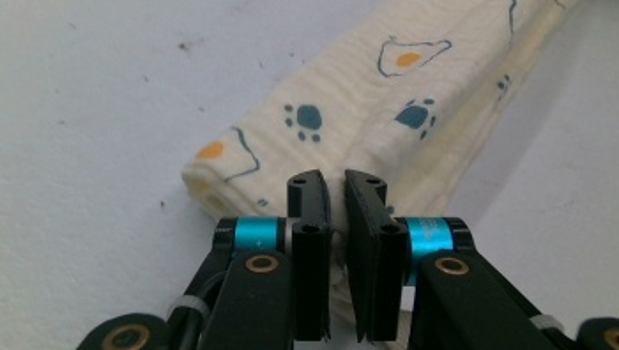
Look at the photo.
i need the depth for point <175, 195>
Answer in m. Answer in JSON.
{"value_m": 0.136}
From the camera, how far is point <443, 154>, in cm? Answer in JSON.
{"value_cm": 14.6}
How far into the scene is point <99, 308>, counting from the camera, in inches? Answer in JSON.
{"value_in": 4.4}
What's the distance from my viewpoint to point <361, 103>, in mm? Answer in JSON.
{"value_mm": 138}
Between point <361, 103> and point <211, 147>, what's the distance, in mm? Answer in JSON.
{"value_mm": 58}
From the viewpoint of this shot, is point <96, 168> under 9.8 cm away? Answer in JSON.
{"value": false}
